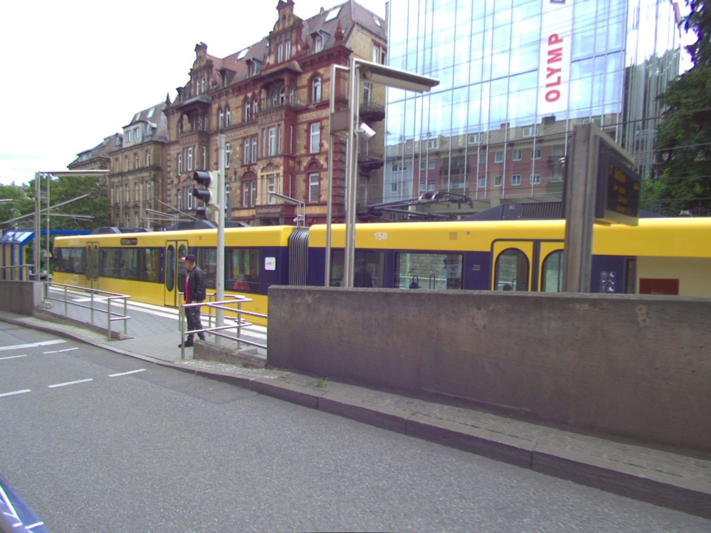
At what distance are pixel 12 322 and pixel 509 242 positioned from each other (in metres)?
14.2

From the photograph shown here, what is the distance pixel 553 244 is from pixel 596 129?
3.31 metres

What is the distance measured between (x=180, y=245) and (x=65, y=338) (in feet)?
15.1

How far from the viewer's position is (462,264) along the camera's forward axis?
7.61 meters

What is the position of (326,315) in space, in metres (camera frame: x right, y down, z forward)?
(-0.35, 0.57, 5.32)

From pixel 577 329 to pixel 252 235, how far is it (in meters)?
9.13

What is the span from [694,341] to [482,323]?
4.90ft

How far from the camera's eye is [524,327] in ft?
12.3

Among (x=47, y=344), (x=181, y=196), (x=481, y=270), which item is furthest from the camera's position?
(x=181, y=196)

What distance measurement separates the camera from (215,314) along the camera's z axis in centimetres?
793

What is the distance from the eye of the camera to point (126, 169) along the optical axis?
55103 millimetres

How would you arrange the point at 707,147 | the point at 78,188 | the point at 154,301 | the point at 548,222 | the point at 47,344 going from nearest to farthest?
1. the point at 548,222
2. the point at 47,344
3. the point at 154,301
4. the point at 707,147
5. the point at 78,188

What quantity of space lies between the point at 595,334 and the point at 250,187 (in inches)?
1485

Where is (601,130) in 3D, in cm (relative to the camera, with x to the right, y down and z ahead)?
(197, -106, 357)

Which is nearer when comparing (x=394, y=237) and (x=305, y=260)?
(x=394, y=237)

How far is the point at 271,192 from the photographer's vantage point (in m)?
21.0

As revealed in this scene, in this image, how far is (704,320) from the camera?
3.00 meters

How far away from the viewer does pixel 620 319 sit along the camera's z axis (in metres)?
3.33

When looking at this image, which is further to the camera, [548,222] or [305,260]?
[305,260]

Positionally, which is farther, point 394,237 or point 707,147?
point 707,147

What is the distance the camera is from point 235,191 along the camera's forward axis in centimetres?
4003

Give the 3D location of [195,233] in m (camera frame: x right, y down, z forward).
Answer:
(-4.81, -0.96, 13.25)

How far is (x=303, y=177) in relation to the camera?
3416 centimetres
